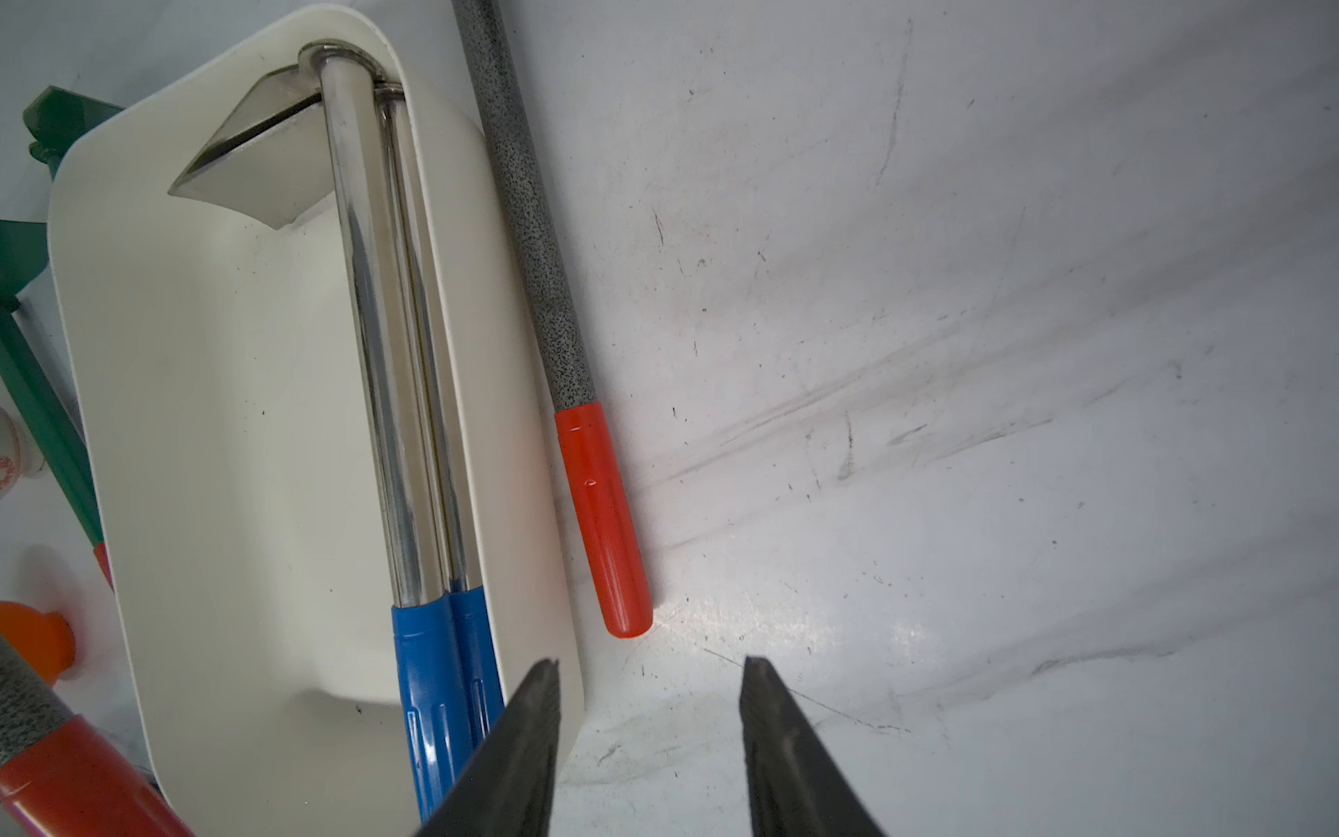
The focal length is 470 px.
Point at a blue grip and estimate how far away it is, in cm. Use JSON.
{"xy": [425, 626], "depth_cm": 21.3}
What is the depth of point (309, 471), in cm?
31.0
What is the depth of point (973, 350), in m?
0.198
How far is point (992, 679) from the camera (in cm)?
20.7
